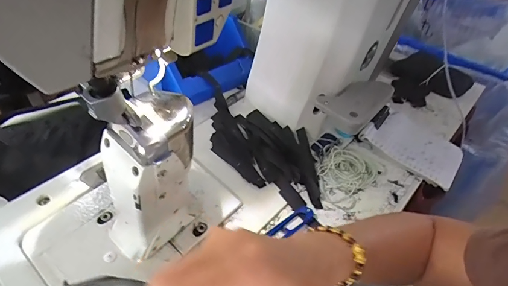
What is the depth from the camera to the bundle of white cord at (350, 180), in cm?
47.3
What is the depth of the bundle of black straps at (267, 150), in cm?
50.2
